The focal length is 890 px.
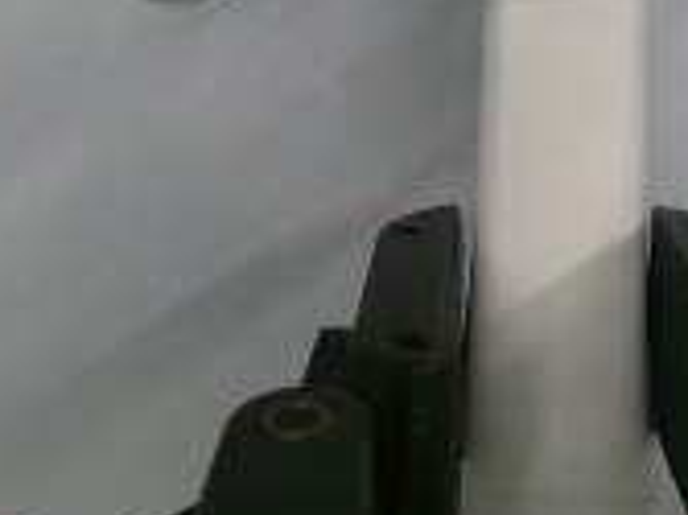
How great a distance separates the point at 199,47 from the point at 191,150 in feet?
0.047

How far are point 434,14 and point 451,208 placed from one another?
29 mm

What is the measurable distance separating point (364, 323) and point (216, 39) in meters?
0.058

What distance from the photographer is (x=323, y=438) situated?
0.071m

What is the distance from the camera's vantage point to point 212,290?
120 millimetres

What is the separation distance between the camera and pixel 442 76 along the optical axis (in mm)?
122

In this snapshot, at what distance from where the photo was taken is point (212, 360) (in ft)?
0.388

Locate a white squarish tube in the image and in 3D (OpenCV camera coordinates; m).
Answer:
(562, 195), at (0.024, -0.007, 0.096)

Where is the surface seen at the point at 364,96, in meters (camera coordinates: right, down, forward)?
(0.003, -0.022, 0.123)

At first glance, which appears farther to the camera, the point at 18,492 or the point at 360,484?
the point at 18,492

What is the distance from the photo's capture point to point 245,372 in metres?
0.118

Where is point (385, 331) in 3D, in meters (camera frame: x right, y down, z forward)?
(0.004, 0.007, 0.082)

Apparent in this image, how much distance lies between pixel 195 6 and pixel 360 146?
1.15 inches

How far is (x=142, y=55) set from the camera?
125mm

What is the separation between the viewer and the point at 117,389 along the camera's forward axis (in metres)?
0.118

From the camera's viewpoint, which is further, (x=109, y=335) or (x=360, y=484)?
(x=109, y=335)

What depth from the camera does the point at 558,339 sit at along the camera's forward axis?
9.4 cm

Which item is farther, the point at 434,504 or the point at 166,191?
the point at 166,191
